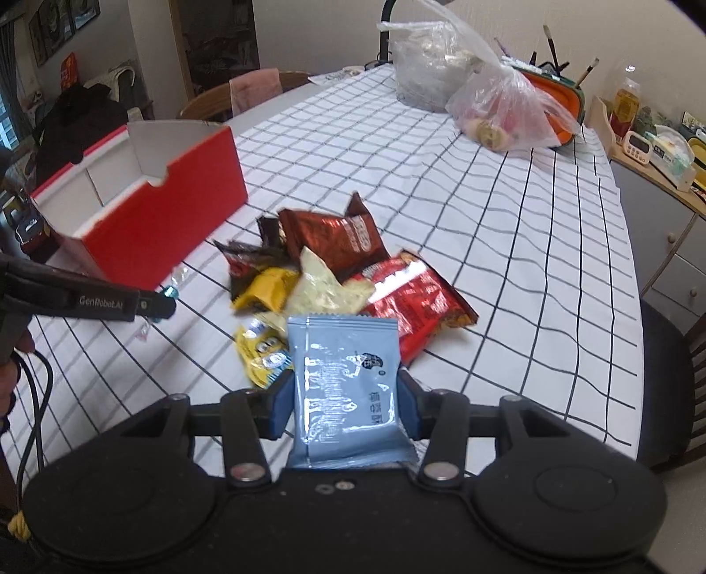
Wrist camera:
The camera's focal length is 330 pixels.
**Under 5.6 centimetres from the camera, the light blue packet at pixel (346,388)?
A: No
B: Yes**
A

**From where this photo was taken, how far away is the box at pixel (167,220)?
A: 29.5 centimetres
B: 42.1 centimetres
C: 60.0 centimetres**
A

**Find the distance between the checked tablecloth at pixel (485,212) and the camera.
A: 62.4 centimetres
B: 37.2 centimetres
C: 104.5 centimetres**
B

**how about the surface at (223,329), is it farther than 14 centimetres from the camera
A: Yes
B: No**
A

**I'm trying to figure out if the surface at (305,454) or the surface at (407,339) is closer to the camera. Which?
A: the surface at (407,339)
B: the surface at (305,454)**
B

